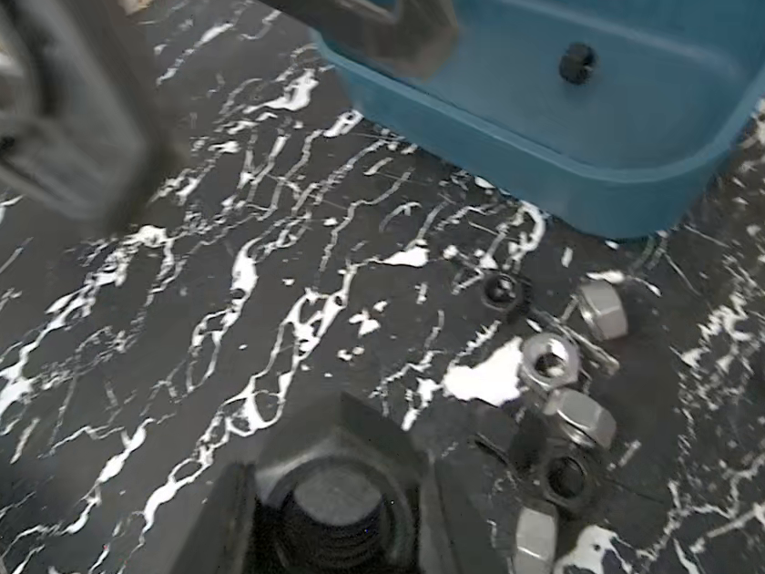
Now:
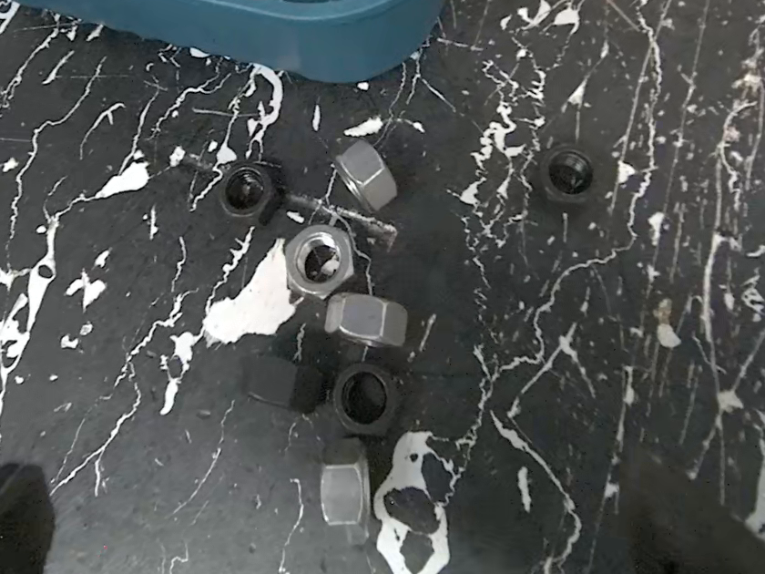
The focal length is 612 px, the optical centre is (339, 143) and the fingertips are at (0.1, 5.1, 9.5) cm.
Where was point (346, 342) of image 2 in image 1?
[560, 425]
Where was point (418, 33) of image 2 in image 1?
[669, 216]
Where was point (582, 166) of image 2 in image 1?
out of view
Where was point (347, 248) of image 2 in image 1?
[574, 361]
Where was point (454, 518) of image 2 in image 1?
out of view
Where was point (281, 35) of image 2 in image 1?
[559, 184]
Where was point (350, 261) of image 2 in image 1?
[574, 372]
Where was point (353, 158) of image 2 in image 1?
[595, 292]
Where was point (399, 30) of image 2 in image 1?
[652, 209]
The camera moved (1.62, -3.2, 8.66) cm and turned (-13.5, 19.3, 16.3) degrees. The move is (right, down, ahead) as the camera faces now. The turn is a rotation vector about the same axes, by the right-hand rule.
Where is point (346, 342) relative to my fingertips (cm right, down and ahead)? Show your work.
Same point in image 1: (560, 425)
Lens distortion: small
Without the rotation = (560, 425) rotated by (13.5, -19.3, -16.3) degrees = (381, 217)
Shift in y = 217 - 342 = -125 px
Pixels from centre = 217 - 143 = 74 px
Depth = (focal length * move down - pixels from centre * move ahead) / shift = (612 * (-3.2) - 74 * 8.66) / (-125) = (-1958.4 - 640.84) / (-125) = -2599.24 / (-125) = 20.8 cm
Right of the camera ≈ 0.2 cm
Down from the camera ≈ 6.3 cm
From the fingertips = (right, down, depth) - fingertips = (0.2, 6.3, 20.8) - (0.1, 5.1, 9.5) = (0.1, 1.2, 11.3) cm
If I closed now, would that point be between the fingertips? no
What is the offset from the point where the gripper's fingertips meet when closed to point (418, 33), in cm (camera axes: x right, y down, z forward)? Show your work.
Same point in image 1: (669, 216)
Lens distortion: small, but non-square pixels can throw off triangulation
Depth by eye ≈ 23.0 cm
Right of the camera ≈ 3.0 cm
Down from the camera ≈ -3.9 cm
From the fingertips = (right, down, depth) - fingertips = (3.0, -3.9, 23.0) - (0.1, 5.1, 9.5) = (2.9, -9.0, 13.5) cm
If I closed now, would that point be between the fingertips? no
